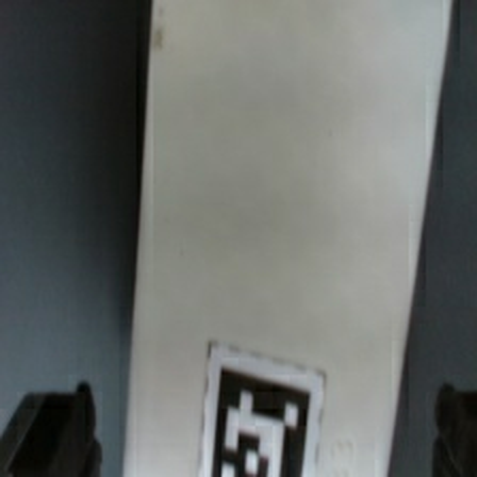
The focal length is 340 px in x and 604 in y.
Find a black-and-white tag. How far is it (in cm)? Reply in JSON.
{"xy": [262, 414], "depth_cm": 7.5}
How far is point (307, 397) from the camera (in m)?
0.076
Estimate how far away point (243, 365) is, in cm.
7.5
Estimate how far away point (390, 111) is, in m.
0.072
